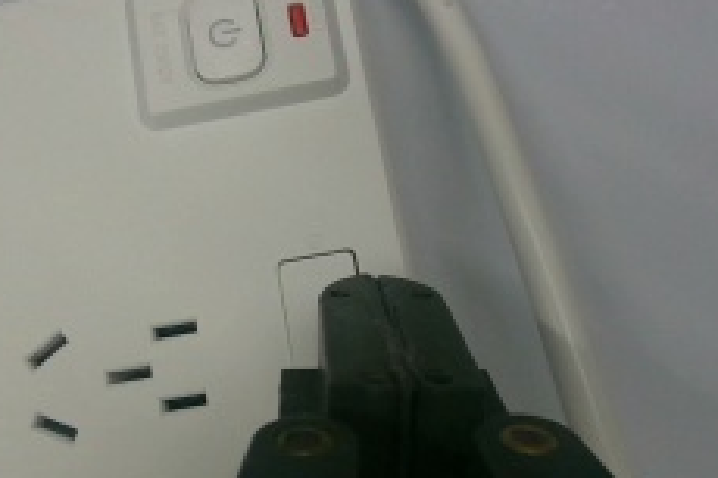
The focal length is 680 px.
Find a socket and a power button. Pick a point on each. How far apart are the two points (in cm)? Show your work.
Socket: pixel (113, 376), depth ≈ 11.8 cm
Power button: pixel (223, 35), depth ≈ 12.3 cm
Difference in the image plane ≈ 6.4 cm
Depth difference = 12.3 - 11.8 = 0.5 cm
Straight-line distance = sqrt(difference in the image plane^2 + depth difference^2) = sqrt(6.4^2 + 0.5^2) = 6.4 cm
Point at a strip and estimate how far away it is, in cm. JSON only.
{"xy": [107, 185], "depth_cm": 12.4}
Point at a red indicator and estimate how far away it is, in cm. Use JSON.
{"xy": [295, 23], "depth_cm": 12.3}
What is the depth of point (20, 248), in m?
0.124
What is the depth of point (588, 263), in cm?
13.8
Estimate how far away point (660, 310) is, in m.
0.135
